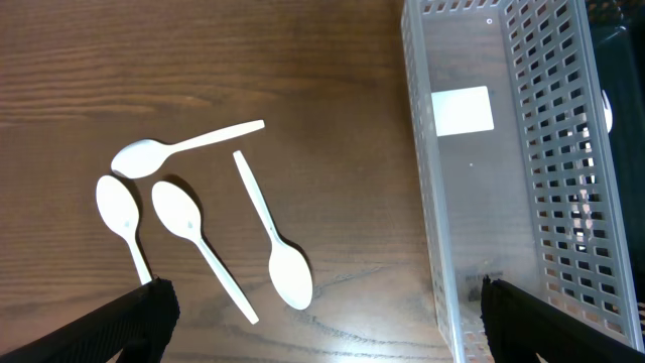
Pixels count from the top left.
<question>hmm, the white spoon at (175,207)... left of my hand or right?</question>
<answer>Left.</answer>
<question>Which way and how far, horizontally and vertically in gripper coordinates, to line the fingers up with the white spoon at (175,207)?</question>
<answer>Left by 0.149 metres, down by 0.094 metres.</answer>
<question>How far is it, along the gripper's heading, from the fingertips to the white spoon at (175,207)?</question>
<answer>Approx. 0.211 metres.</answer>
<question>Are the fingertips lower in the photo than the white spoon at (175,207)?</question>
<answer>Yes.</answer>
